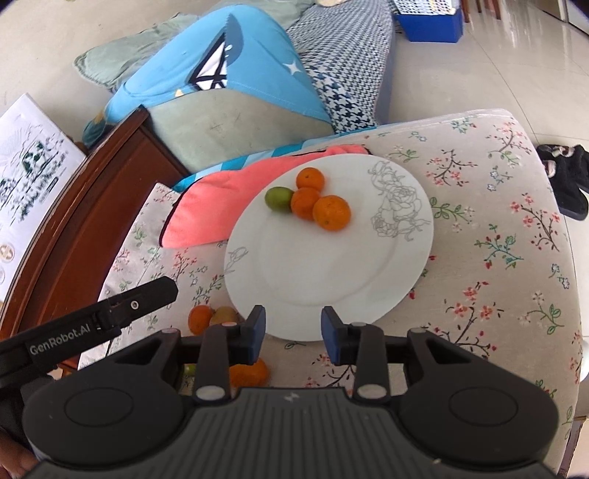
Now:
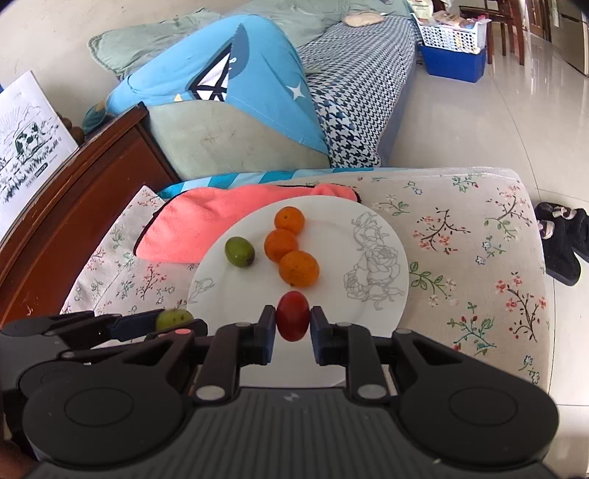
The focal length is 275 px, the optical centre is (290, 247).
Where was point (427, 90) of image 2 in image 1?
[411, 56]
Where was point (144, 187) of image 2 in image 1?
[157, 184]
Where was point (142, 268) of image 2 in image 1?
[170, 258]
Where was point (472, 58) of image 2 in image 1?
[449, 19]
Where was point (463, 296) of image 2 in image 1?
[483, 220]
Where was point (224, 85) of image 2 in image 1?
[223, 72]
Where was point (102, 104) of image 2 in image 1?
[100, 116]
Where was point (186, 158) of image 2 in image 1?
[194, 151]
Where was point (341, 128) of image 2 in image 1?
[339, 98]
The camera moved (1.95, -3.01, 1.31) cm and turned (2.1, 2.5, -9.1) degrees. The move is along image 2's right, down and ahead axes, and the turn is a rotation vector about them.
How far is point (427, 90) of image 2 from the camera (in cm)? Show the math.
Same point in image 1: (411, 56)
Lens distortion: too large to triangulate
Estimated depth ~ 113.5 cm
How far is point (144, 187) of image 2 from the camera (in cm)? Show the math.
Same point in image 1: (157, 184)
Lens distortion: too large to triangulate
Estimated depth ~ 44.3 cm
